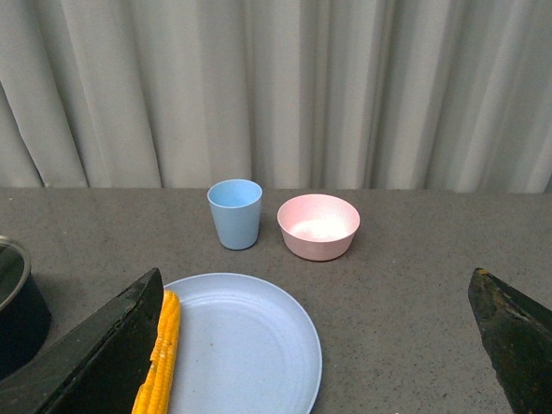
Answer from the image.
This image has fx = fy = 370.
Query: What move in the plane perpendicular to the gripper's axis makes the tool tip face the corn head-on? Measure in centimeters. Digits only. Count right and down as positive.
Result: (-11.5, 23.7)
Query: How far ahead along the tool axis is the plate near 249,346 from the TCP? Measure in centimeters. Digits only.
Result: 18.9
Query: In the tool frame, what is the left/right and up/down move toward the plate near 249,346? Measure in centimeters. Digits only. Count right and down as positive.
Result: (-3.9, 27.3)
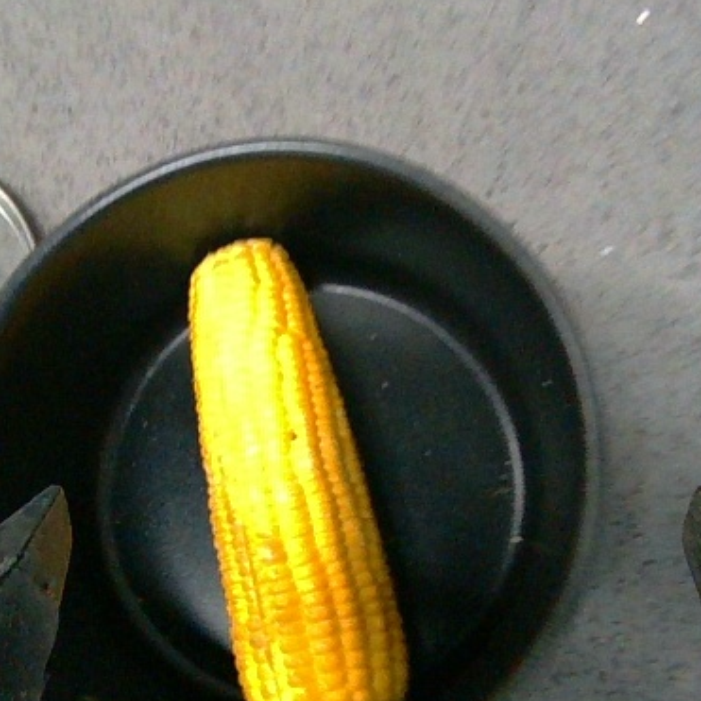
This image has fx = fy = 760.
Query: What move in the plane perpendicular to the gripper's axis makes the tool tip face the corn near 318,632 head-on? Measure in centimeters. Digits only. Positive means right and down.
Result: (-0.3, 10.5)
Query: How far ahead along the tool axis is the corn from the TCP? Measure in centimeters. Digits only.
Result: 6.4
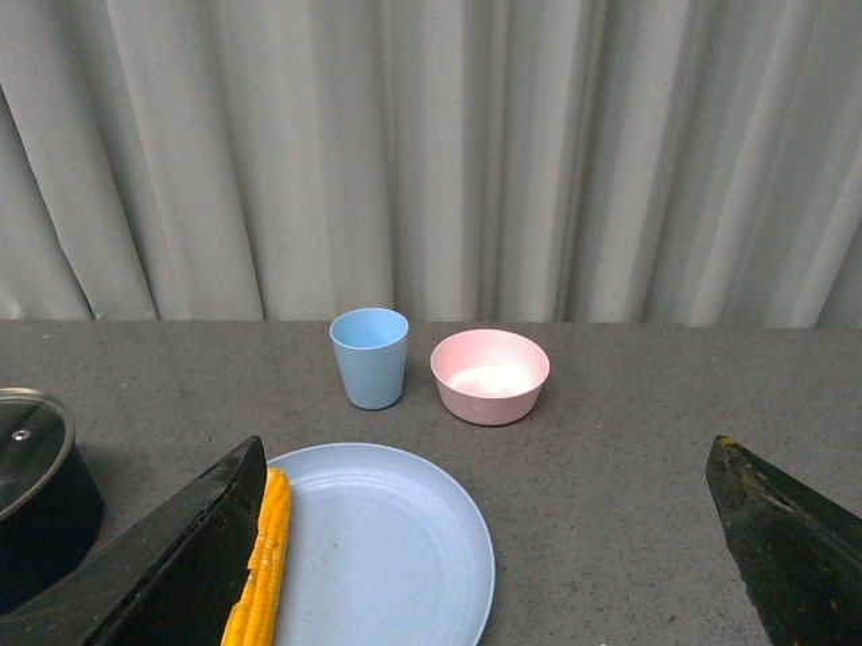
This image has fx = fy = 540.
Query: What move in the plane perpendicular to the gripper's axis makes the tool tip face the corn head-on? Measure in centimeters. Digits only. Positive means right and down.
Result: (-11.5, 23.7)
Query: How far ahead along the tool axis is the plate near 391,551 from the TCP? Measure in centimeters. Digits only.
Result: 18.6
